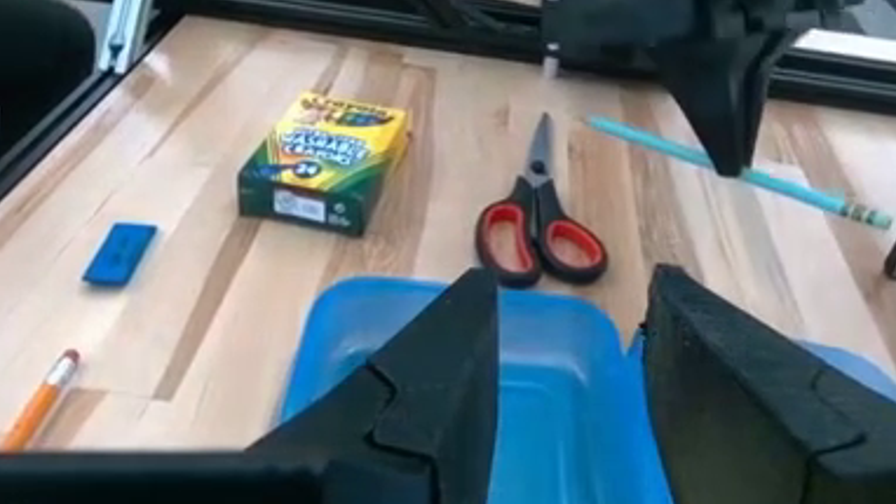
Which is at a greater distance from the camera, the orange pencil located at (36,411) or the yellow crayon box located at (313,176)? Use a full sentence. Between the orange pencil located at (36,411) and the yellow crayon box located at (313,176), the greater distance from the camera belongs to the yellow crayon box.
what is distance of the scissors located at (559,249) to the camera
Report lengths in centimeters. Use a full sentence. The distance between the lens and the scissors located at (559,249) is 44.4 cm.
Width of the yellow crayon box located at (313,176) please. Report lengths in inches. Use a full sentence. The physical width of the yellow crayon box located at (313,176) comes out to 3.0 in.
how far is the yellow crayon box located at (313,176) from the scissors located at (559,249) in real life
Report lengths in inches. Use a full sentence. The actual distance between the scissors located at (559,249) and the yellow crayon box located at (313,176) is close to 5.8 in.
